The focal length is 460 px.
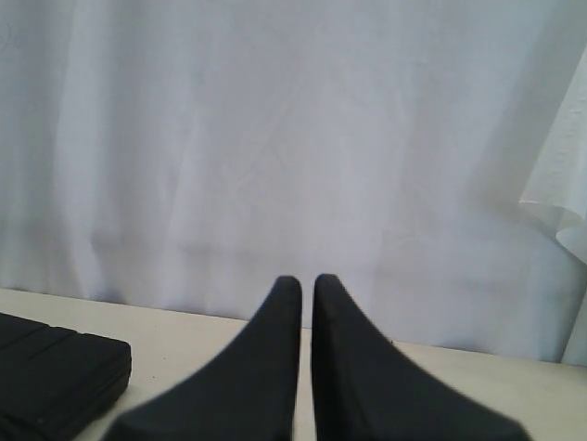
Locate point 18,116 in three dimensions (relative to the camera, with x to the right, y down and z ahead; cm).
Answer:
(-42.0, -15.9, 69.8)

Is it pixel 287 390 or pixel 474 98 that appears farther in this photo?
pixel 474 98

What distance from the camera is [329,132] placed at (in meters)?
0.678

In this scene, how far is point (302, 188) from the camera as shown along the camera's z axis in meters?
0.702

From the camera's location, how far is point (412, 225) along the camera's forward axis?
705 millimetres

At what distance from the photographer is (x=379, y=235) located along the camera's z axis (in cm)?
71.2

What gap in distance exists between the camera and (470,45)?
63.7 cm

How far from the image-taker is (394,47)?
64.3cm

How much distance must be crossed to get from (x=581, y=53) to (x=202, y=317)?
67.9 cm

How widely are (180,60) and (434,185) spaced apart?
0.420m

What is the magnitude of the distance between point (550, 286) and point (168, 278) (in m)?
0.601

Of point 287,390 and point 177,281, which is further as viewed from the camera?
point 177,281

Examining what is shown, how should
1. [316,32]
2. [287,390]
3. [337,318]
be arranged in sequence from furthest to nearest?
[316,32]
[337,318]
[287,390]

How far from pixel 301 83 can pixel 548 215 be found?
1.340 ft

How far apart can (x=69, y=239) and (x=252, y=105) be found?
0.371 m

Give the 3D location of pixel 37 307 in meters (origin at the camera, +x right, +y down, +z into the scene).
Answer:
(-0.394, 0.134, 0.717)

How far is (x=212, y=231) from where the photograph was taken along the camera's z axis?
73.3 cm

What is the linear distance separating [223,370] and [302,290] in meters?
0.038

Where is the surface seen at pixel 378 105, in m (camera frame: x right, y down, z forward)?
(0.125, -0.168, 0.664)

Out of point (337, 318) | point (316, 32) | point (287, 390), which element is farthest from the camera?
point (316, 32)

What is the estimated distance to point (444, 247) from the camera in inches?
27.96

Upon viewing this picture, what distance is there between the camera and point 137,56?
66.6cm

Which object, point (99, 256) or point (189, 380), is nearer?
point (189, 380)
